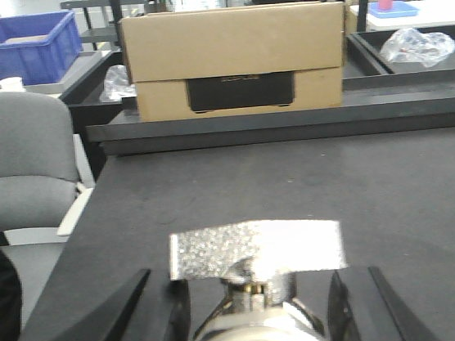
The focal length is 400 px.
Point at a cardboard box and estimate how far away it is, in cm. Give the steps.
Location: (233, 57)
Endpoints: (127, 69), (344, 53)
Span in pixels = √((344 − 127)² + (69 − 53)²) = 218 px
Physical span ≈ 47.1 cm
Distance from the camera = focal length × physical span / span in pixels = 400 × 47.1 / 218 = 86.4 cm
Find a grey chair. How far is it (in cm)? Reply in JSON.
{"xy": [33, 172], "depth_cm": 115.4}
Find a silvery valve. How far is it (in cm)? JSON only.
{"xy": [255, 249], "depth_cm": 9.8}
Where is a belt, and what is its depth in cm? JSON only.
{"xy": [409, 188], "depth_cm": 77.7}
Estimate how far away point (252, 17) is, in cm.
85.0
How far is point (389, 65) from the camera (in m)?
1.515
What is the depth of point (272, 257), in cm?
9.6
